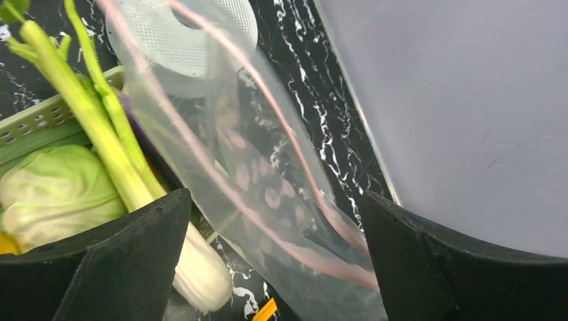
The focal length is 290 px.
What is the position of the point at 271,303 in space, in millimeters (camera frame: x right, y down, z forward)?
(-10, 200, 411)

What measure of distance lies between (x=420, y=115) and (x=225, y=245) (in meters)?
0.447

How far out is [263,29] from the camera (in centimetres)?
53.7

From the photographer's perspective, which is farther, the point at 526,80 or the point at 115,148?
the point at 526,80

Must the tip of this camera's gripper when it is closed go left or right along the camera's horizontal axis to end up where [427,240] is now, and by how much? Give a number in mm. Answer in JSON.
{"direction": "right", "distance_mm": 46}

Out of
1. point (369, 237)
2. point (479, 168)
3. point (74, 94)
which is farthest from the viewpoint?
point (479, 168)

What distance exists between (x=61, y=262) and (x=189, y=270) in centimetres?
20.1

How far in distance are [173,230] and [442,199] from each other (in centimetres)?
60.7

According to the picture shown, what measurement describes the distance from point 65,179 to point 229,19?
1.019 ft

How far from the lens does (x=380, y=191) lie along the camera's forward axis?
60.3 centimetres

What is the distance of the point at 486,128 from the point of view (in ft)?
1.602

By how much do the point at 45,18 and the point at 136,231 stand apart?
1.349 feet

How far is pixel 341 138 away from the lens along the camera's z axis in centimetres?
57.8

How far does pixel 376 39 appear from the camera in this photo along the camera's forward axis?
0.601 m

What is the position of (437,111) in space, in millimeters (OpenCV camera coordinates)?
(301, -99, 544)

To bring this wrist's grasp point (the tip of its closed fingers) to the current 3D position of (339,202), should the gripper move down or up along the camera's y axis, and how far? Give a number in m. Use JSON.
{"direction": "down", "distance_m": 0.055}

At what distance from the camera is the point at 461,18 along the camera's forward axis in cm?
47.4

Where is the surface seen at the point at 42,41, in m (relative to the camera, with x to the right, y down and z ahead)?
(-0.196, -0.101, 0.237)

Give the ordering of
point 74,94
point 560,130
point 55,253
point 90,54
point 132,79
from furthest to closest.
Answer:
point 560,130 > point 132,79 > point 90,54 > point 74,94 > point 55,253

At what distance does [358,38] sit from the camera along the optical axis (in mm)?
634

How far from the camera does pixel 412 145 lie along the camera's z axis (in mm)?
608

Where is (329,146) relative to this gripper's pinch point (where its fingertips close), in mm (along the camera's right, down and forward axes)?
(100, -49, 406)

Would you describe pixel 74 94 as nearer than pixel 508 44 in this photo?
Yes

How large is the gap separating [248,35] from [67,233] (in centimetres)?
34.3

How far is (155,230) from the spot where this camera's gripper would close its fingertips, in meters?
0.061

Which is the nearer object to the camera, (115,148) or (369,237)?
(369,237)

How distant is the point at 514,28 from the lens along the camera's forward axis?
0.426 meters
